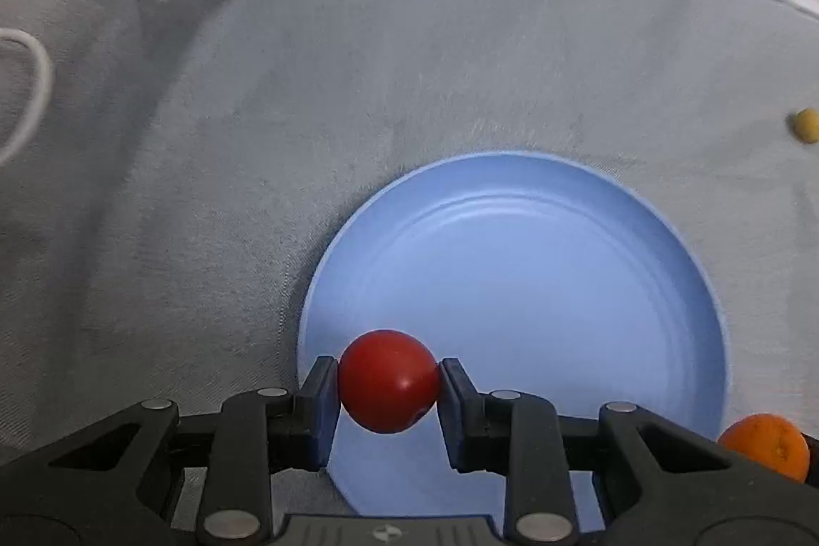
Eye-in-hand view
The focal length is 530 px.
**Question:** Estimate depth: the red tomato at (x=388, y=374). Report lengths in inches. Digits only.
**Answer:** 5.3

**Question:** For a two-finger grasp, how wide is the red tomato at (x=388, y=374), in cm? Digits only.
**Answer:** 2.8

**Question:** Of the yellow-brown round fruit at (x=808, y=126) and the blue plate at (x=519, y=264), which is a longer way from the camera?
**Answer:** yellow-brown round fruit

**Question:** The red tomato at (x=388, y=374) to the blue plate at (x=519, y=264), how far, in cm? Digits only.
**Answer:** 13.1

